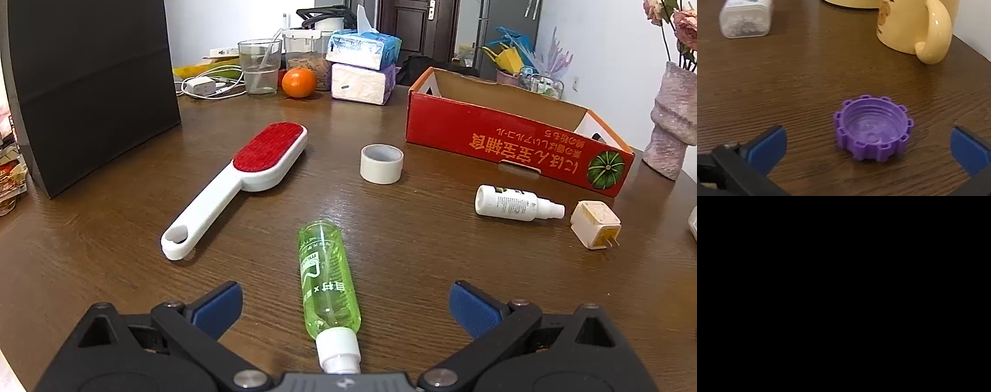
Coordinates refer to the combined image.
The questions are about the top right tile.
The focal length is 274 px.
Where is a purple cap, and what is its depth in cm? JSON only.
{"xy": [872, 131], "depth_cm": 18.7}
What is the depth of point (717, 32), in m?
0.326
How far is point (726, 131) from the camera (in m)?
0.189
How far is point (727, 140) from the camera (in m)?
0.182
